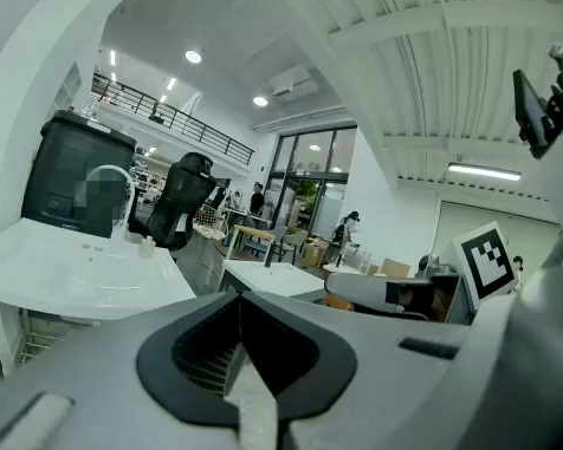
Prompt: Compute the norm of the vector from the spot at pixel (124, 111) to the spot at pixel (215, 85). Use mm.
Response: roughly 3247 millimetres

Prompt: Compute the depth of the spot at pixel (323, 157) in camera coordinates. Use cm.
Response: roughly 587.7 centimetres

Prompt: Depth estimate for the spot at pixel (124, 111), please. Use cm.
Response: roughly 322.6 centimetres

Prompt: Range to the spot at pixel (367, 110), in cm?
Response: roughly 195.2 centimetres

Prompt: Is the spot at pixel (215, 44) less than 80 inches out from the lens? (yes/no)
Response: no

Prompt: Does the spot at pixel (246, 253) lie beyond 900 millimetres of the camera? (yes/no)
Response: yes

